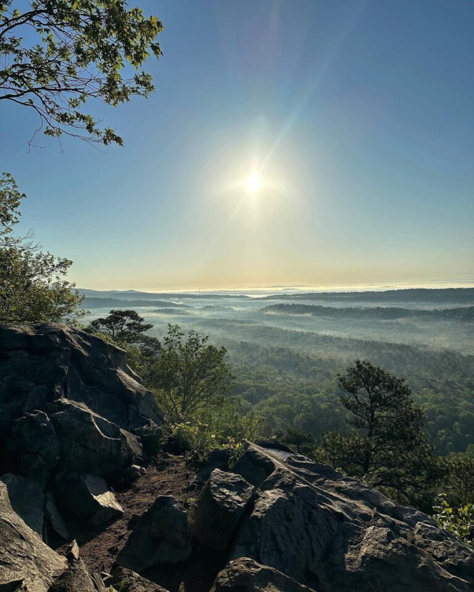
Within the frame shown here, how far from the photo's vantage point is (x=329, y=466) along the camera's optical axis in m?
11.4

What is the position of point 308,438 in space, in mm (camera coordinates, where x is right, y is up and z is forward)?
(8244, -16311, 34719)

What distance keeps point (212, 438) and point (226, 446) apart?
107 cm

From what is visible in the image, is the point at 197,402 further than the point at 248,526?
Yes

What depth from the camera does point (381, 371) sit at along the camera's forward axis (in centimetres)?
2681

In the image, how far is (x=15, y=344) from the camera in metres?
11.4

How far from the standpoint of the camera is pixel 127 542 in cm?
738

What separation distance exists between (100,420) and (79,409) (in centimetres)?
97

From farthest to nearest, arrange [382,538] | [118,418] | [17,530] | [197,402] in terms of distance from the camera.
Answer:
[197,402], [118,418], [382,538], [17,530]

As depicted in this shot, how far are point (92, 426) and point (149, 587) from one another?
17.7 feet

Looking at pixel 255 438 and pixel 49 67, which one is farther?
pixel 255 438

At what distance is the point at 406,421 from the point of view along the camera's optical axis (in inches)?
983

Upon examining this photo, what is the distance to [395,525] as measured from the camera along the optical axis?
26.2 feet

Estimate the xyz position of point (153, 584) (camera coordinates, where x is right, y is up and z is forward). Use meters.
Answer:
(-1.56, -5.40, 5.65)

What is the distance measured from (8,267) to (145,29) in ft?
57.9

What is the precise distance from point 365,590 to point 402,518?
147 inches

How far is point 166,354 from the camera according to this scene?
106ft

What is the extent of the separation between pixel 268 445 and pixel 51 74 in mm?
16125

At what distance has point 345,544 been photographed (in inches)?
281

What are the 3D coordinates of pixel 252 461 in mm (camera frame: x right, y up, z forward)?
(539, -5674, 10367)

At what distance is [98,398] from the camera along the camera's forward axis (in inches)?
500

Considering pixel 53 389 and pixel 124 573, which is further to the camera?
pixel 53 389

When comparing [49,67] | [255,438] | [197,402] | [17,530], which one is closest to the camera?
[17,530]
